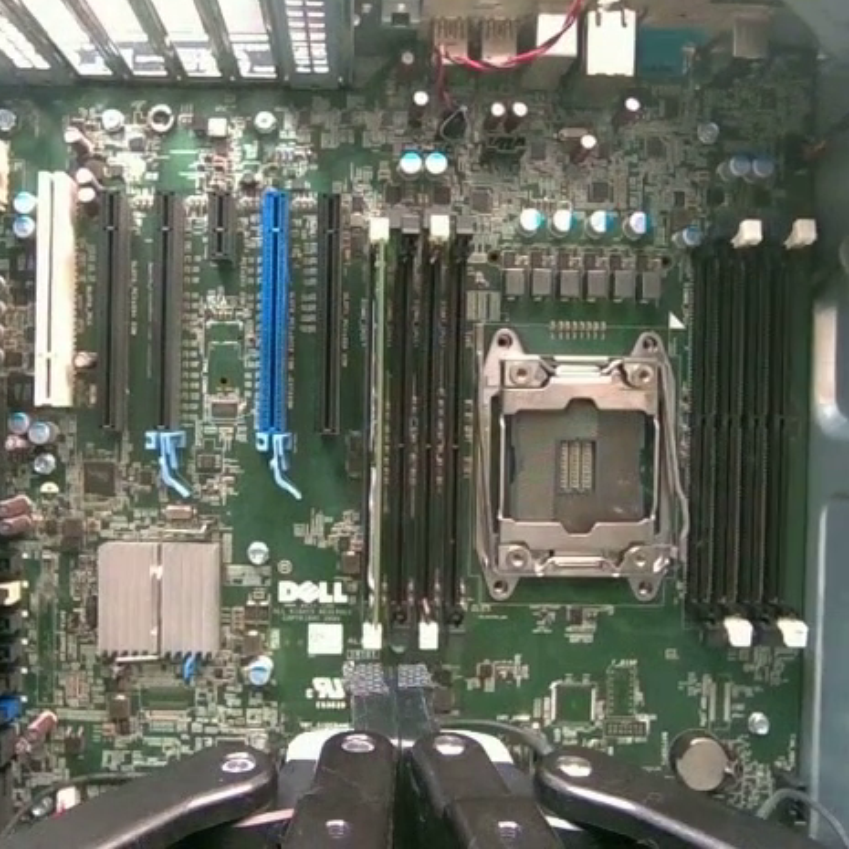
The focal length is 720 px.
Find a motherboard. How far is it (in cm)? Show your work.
Position in the image: (367, 366)
Edge pixels: (10, 429), (796, 429)
Size in pixels = 796 - 10 = 786 px
Actual size ≈ 29.9 cm
Distance = focal length · actual size / size in pixels = 720 · 29.9 / 786 = 27.4 cm
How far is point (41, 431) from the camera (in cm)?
26.7
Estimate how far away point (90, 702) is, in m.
0.276
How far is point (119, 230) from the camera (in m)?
0.266
